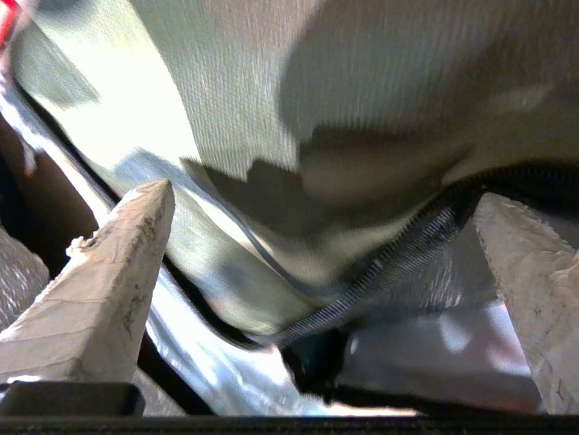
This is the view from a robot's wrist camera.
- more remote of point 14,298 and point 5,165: Point 5,165
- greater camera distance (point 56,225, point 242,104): Point 56,225
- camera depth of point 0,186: 47.3 cm
